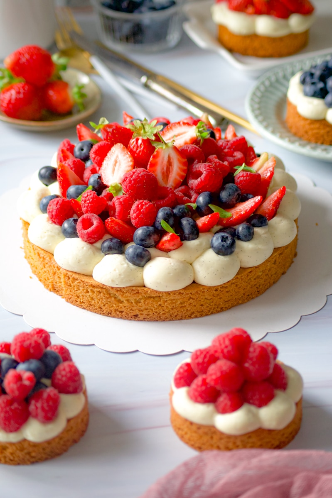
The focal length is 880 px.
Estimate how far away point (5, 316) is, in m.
0.626
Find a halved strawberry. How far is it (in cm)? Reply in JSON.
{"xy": [241, 211], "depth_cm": 62.2}
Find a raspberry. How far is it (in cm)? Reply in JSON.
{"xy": [232, 345], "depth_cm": 51.7}
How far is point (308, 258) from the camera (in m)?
0.668
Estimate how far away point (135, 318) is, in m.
0.621
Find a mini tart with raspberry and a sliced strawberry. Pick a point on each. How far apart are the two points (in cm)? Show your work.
Mini tart with raspberry: at (236, 396), depth ~ 51.7 cm
Sliced strawberry: at (168, 165), depth ~ 63.2 cm
Difference across the image ~ 15.2 cm
Depth difference = 63.2 - 51.7 = 11.5 cm
Straight-line distance = sqrt(difference across the image**2 + depth difference**2) = sqrt(15.2**2 + 11.5**2) = 19.1 cm
